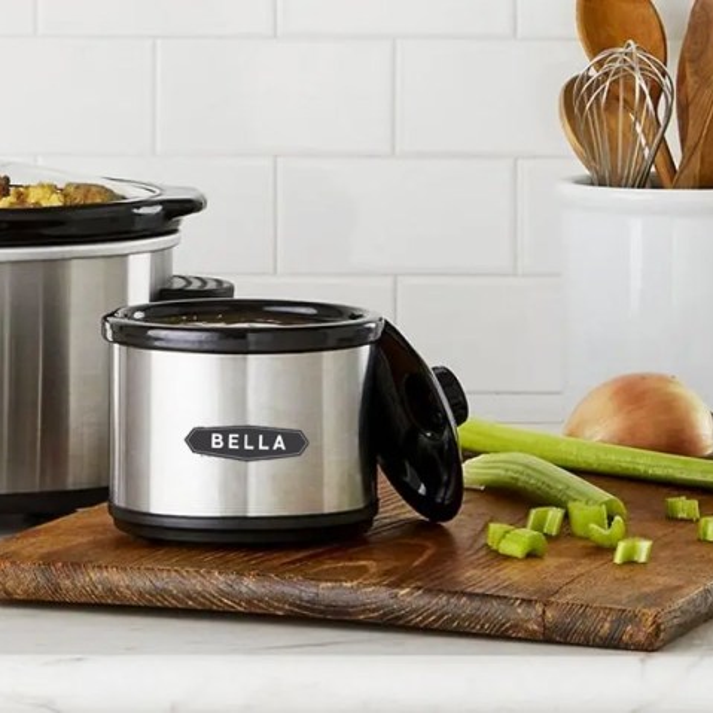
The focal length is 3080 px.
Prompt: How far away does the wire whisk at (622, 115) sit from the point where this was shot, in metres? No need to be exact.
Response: 2.24 m.

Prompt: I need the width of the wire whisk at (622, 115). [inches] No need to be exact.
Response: 3 in.

